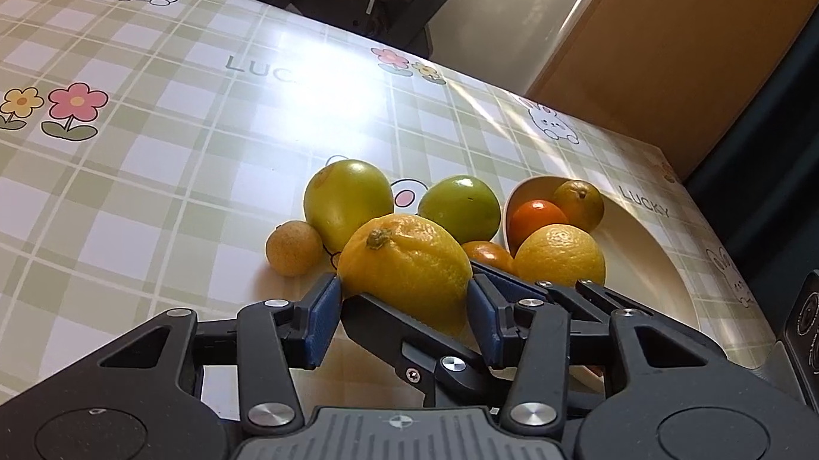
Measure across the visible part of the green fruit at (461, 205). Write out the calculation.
Physical size: about 4.5 cm
Edges: (433, 186), (497, 230)
Size in the image = sqrt((497 - 433)^2 + (230 - 186)^2) = 78 px
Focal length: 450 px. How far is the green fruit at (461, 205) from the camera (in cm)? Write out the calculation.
Distance from the camera = focal length * physical size / size in the image = 450 * 4.5 / 78 = 26.0 cm
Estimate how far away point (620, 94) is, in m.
0.631
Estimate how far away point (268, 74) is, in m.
0.319
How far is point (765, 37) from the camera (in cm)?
48.3
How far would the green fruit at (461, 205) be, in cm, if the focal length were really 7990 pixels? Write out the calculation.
Distance from the camera = focal length * physical size / size in the image = 7990 * 4.5 / 78 = 461.0 cm
